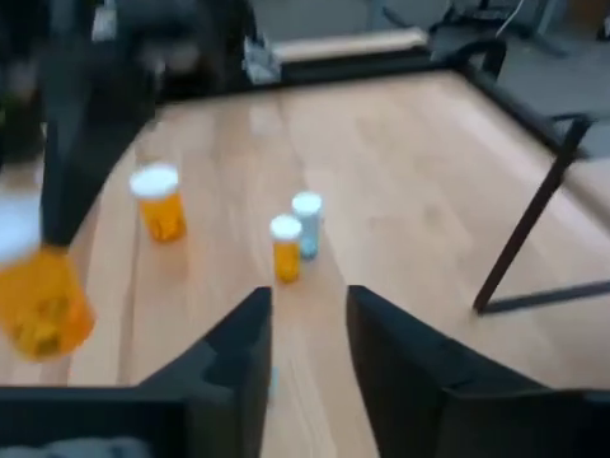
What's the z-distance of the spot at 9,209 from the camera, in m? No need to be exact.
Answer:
Roughly 0.16 m.
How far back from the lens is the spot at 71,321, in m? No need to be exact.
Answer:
Somewhere near 0.18 m.
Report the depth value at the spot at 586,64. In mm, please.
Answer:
It's about 2710 mm away.
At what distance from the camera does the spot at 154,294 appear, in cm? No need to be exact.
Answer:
Estimated at 36 cm.
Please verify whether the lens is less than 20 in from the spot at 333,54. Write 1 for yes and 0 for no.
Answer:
0
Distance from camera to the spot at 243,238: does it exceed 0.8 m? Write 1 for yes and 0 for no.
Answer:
0
